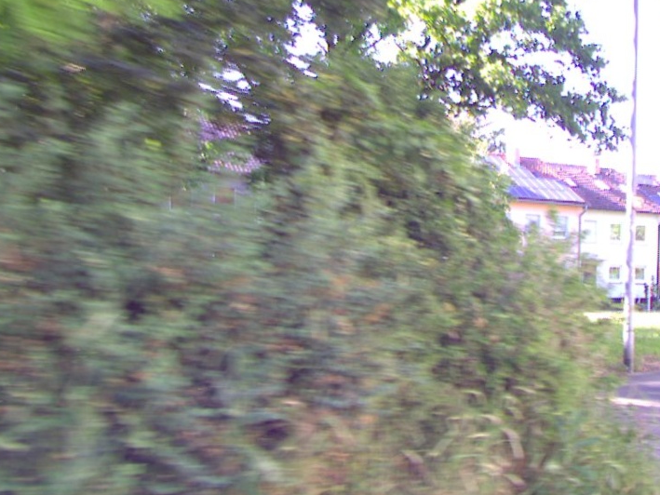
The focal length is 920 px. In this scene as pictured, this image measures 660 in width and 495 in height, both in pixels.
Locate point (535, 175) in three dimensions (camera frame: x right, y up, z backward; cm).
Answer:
(1296, 437, -5762)

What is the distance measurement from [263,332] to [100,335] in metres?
0.87

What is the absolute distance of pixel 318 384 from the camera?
160 inches

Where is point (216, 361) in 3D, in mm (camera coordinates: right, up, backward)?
(-451, -442, -3725)

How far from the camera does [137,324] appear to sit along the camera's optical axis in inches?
132

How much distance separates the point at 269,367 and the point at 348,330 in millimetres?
546

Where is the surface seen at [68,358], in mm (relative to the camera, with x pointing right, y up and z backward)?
(-900, -372, -3241)

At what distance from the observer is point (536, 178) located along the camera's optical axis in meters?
57.1

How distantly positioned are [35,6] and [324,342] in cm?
171

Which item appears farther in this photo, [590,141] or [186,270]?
[590,141]

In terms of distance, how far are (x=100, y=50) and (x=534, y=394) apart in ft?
10.3

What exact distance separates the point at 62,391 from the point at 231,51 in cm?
183

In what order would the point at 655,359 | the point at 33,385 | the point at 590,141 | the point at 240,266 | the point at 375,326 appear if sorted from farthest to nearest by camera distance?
1. the point at 590,141
2. the point at 655,359
3. the point at 375,326
4. the point at 240,266
5. the point at 33,385

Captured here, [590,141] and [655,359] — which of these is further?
[590,141]

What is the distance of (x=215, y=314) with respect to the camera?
361cm

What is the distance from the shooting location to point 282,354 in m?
3.59

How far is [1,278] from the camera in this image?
3349 mm

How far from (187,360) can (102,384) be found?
436mm

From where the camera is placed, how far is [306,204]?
4.34 meters

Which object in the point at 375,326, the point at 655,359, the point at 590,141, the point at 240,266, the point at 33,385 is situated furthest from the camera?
the point at 590,141

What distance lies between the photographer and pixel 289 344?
3870mm

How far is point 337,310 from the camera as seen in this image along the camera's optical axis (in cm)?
394
